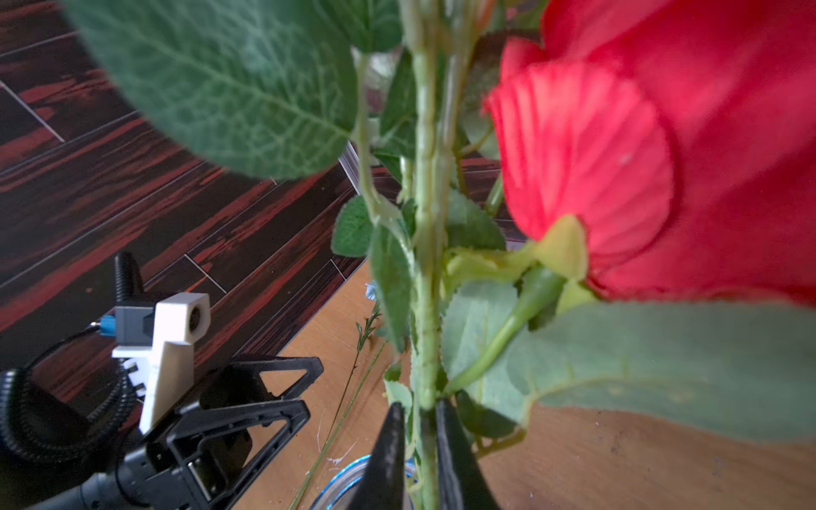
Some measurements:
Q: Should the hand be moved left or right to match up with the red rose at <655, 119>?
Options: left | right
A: right
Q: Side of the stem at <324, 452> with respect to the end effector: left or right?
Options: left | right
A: left
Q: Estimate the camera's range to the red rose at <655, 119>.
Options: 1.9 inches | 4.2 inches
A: 1.9 inches
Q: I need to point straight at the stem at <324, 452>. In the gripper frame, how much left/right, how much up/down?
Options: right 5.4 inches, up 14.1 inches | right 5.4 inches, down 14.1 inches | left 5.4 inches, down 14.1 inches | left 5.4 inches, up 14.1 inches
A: left 5.4 inches, down 14.1 inches
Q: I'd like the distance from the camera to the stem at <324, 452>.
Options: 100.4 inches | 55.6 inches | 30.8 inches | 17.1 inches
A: 17.1 inches
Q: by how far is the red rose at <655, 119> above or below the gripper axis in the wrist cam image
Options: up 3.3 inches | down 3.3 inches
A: up 3.3 inches
